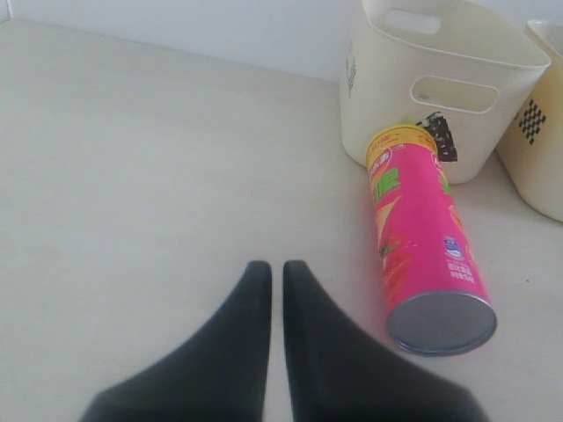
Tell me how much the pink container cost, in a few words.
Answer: Can't tell from the photo
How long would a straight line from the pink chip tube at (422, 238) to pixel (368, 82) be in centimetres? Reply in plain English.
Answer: Measured point to point, the pink chip tube at (422, 238) and pixel (368, 82) are 18.8 centimetres apart.
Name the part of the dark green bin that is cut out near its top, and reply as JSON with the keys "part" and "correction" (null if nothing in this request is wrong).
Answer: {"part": "handle opening", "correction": "The bin is cream or off-white, not dark green."}
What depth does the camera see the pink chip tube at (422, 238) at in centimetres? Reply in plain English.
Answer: The range from the camera to the pink chip tube at (422, 238) is 30.5 centimetres.
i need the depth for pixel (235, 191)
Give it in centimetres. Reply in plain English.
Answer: From where the picture was taken, pixel (235, 191) is about 41.3 centimetres away.
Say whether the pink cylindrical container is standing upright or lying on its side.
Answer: Lying on its side
